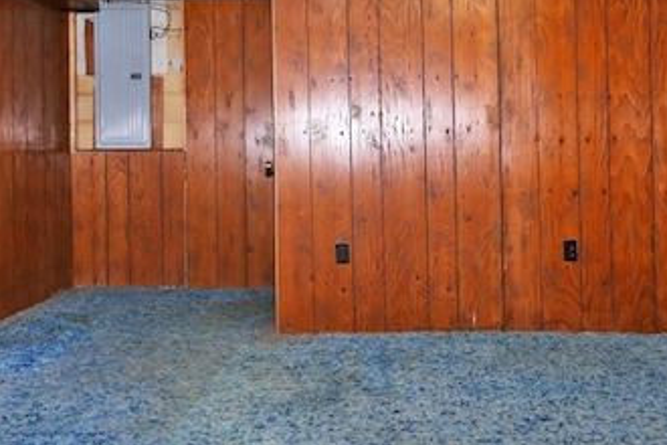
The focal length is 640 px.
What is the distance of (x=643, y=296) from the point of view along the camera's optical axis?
3.33 m

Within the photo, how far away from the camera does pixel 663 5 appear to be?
3.25 metres

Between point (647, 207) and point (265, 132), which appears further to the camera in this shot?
point (265, 132)

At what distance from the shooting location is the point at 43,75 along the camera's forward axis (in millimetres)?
4224

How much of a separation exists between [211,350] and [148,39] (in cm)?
254

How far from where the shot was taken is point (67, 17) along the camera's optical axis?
14.9 ft

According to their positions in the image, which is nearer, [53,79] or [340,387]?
[340,387]

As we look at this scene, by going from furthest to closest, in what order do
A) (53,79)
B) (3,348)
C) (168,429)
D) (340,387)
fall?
(53,79), (3,348), (340,387), (168,429)

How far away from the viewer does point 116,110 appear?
4.61 meters

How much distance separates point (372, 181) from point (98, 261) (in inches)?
92.5

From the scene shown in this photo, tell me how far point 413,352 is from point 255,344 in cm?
79

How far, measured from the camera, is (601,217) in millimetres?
3340

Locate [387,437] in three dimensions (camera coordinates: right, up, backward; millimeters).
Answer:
(175, -694, -2078)

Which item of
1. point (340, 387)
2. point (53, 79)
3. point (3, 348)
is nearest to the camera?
point (340, 387)

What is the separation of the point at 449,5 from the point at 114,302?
2.76 m

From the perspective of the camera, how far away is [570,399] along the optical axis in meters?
2.39

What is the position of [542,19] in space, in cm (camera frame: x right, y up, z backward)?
(111, 108, -329)

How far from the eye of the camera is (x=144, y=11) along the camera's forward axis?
4539 millimetres

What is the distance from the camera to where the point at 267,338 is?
332 cm

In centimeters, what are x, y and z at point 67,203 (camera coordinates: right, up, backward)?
(-190, 14, -460)

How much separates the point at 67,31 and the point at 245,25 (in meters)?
1.28

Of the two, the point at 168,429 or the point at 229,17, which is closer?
the point at 168,429

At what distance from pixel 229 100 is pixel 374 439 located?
314 centimetres
